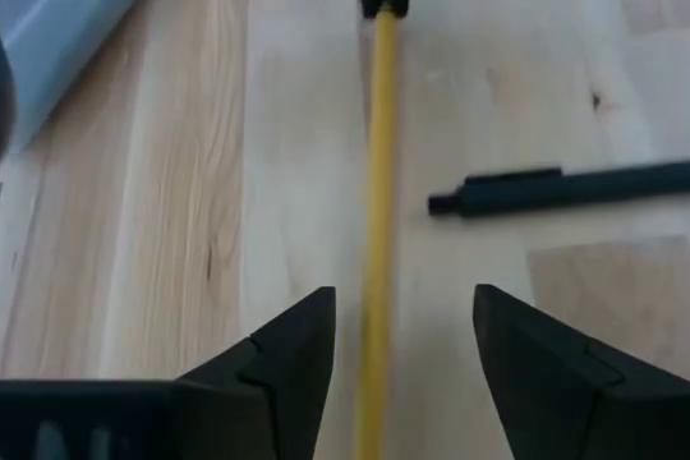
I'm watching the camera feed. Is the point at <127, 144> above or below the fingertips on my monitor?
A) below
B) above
B
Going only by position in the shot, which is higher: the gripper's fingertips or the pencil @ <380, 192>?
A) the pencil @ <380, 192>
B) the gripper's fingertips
A
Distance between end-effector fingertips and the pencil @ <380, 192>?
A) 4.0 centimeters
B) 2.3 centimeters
A
